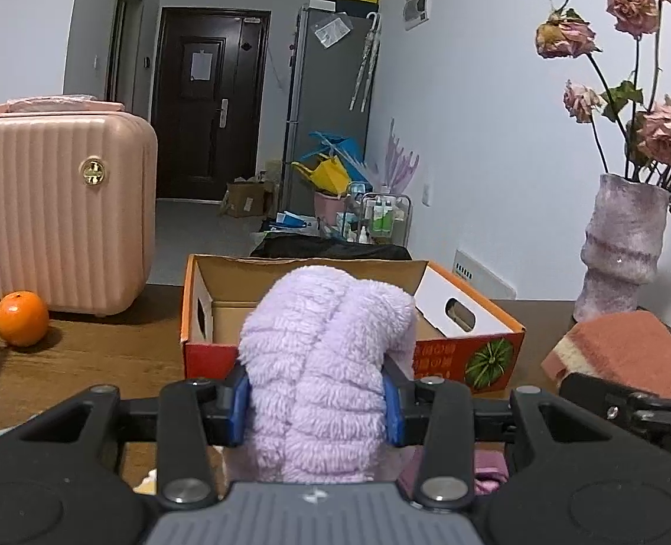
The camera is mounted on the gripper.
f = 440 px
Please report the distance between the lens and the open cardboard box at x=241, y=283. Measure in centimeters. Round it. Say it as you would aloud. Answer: Fifty-five centimetres.
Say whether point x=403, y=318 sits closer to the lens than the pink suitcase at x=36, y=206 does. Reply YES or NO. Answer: YES.
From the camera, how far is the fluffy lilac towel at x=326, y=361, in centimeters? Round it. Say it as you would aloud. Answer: Twelve centimetres.
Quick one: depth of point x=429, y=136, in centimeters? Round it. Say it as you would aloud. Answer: One hundred ninety centimetres.
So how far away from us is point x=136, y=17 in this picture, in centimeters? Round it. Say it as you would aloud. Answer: Three hundred nineteen centimetres.
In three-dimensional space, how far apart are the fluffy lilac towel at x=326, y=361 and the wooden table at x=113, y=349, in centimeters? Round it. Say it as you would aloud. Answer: Thirty-eight centimetres.
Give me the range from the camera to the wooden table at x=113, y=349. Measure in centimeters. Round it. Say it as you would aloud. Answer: Forty-two centimetres.
